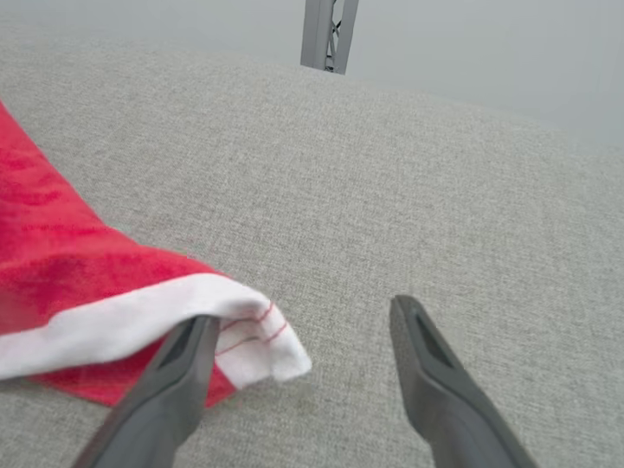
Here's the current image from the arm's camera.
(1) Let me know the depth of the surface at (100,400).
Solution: 4.7 in
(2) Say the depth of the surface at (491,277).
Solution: 7.2 in
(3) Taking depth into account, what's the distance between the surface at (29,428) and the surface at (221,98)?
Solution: 8.0 in
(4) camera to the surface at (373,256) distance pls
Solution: 7.1 in
